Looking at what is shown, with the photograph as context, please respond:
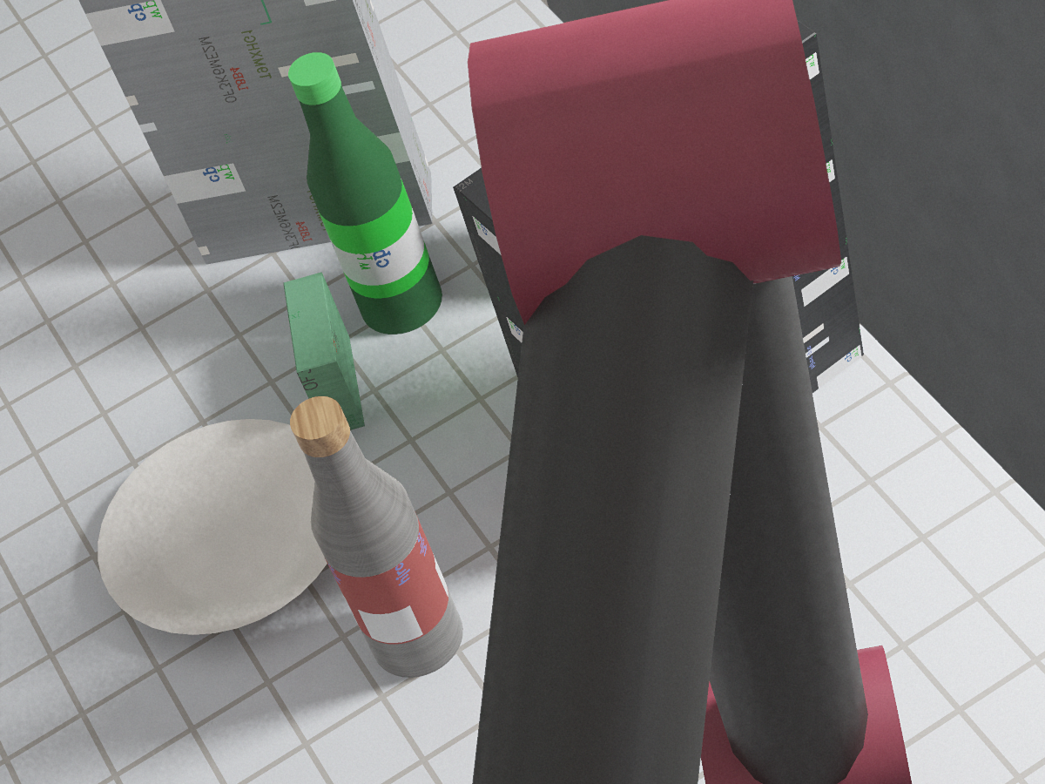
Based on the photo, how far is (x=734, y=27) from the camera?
67.6cm

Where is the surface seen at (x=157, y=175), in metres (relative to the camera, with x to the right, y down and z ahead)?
(-0.282, -0.167, 1.747)

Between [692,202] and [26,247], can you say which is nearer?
[692,202]

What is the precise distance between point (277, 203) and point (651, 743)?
1.002 metres

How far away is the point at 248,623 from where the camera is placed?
144.0 centimetres

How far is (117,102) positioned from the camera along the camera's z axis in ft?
5.938

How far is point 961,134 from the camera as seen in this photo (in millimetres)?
1903

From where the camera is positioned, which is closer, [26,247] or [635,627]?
[635,627]

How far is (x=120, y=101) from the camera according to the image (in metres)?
1.810

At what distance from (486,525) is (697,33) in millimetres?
824

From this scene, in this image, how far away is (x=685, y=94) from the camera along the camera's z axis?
66.9 centimetres

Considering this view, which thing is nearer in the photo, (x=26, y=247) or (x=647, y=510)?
(x=647, y=510)

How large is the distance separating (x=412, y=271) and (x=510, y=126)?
0.883 meters

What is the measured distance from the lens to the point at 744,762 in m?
1.113

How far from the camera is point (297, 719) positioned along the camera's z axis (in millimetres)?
1412

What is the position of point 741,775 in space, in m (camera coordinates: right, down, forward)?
(0.109, 0.190, 1.122)

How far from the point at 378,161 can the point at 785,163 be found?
842 millimetres

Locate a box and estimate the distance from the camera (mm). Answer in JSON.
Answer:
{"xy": [322, 346], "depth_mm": 1502}
